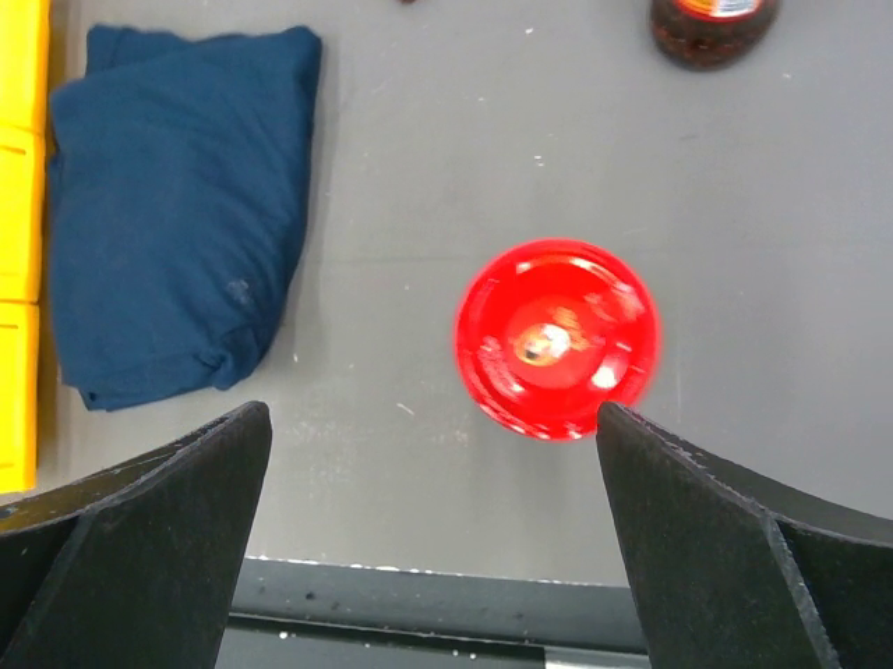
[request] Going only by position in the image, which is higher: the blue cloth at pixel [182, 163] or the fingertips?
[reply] the blue cloth at pixel [182, 163]
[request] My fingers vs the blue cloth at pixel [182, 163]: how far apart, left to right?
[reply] left: 0.157 m
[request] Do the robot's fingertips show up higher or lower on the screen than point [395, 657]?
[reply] higher
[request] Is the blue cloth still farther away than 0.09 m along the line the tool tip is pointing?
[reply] yes
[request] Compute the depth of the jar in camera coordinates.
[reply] 0.282 m
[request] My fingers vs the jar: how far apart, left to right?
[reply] right: 0.138 m
